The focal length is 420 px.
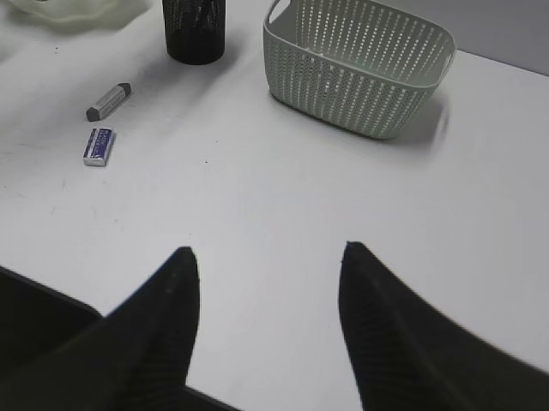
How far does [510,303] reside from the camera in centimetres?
38.1

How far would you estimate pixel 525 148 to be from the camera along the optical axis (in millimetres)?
517

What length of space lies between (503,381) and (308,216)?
0.357 meters

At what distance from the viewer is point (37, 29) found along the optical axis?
56.1cm

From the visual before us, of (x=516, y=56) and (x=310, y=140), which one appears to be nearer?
(x=310, y=140)

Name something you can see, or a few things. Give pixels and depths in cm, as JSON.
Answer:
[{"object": "eraser", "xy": [99, 145], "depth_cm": 43.4}, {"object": "stick", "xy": [108, 102], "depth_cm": 47.2}, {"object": "pen holder", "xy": [195, 35], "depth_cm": 52.6}, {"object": "basket", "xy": [356, 69], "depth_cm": 42.7}]

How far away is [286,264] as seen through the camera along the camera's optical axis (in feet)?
1.250

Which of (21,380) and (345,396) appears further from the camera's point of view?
(345,396)

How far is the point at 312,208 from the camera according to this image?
1.395 feet

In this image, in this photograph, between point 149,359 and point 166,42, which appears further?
point 166,42

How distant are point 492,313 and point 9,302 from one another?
0.403 meters

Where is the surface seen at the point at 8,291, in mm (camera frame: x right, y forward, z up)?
(-215, 340, -82)

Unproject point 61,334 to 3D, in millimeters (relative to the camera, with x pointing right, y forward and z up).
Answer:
(-163, 322, -110)

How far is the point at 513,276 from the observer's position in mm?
400

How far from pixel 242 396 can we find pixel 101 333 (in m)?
0.265

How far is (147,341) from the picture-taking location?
0.074 m

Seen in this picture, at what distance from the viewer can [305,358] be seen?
0.331 meters

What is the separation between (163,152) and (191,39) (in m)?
0.168
